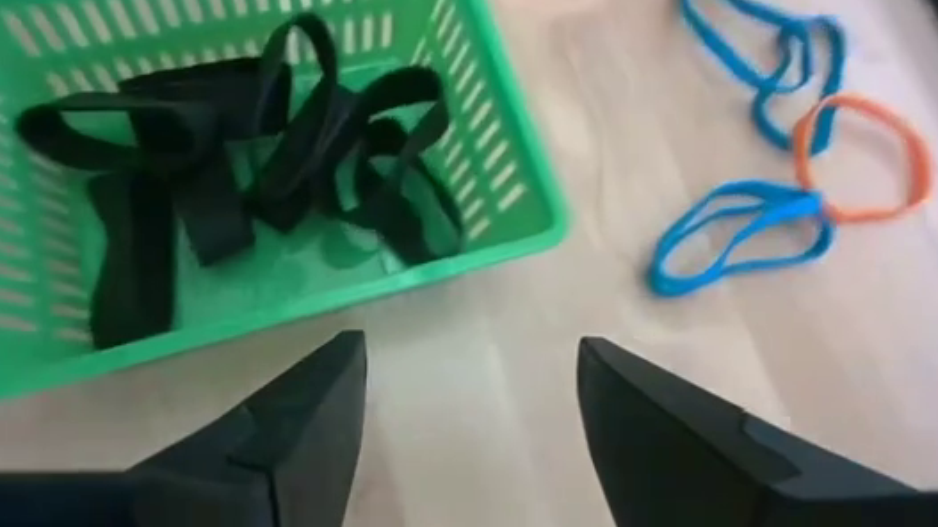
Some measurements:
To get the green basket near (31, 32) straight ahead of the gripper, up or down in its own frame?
up
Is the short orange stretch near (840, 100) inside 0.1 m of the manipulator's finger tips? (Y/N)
N
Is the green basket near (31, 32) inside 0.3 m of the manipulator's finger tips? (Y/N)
Y
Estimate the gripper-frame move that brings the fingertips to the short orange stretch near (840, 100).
right 0.162 m, up 0.033 m, forward 0.149 m
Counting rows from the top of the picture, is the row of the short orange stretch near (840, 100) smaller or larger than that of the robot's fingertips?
smaller
